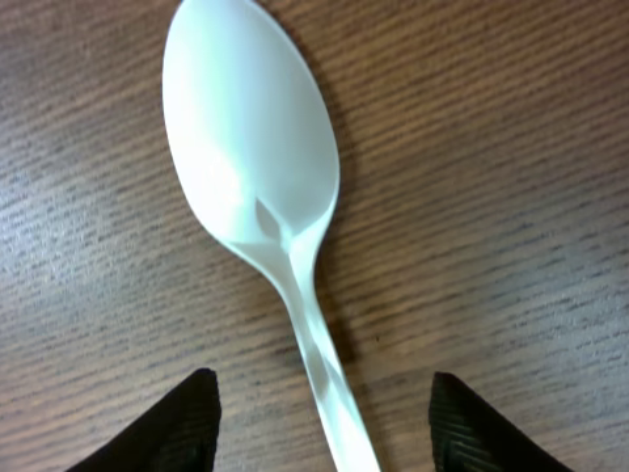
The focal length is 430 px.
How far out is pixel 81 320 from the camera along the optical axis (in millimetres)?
114

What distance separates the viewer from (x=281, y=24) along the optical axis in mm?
93

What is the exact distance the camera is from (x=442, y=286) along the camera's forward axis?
0.349ft

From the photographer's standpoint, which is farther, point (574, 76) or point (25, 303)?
point (25, 303)

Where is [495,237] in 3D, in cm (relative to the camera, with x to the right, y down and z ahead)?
(4.4, 0.0, 10.3)

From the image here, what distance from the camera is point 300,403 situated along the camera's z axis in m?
0.118

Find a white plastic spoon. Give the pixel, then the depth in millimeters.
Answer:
[252,144], 94 millimeters

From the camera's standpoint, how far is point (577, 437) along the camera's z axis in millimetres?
116

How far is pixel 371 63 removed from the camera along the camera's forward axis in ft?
0.308

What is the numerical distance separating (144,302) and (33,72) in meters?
0.060

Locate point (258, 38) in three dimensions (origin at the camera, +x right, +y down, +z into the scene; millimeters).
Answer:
(-12, -42, 91)

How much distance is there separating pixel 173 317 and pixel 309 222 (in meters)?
0.046

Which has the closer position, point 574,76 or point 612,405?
point 574,76

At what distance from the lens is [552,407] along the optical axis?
0.375ft

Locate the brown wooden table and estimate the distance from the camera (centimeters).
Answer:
(564, 156), 9.7 centimeters

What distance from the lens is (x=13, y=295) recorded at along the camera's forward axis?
11.3cm

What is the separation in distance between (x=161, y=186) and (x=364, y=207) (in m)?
0.049
